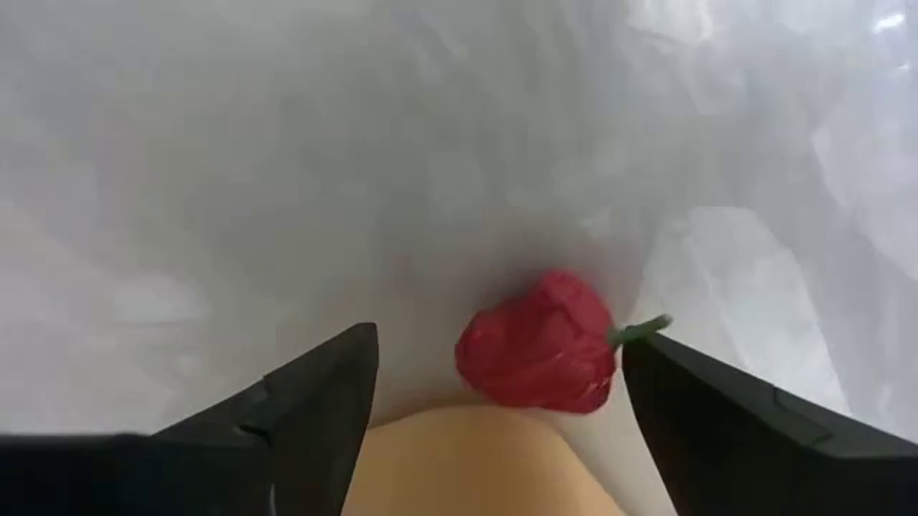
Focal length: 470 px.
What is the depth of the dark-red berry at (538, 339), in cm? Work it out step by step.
True span ≈ 3.4 cm
Edges: (478, 313), (614, 374)
Apparent span = √((614 − 478)² + (374 − 313)²) = 149 px
Distance from the camera = focal length × true span ÷ apparent span = 470 × 3.4 ÷ 149 = 10.7 cm
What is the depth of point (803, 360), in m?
0.118
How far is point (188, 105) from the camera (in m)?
0.094
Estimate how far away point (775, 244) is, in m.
0.100
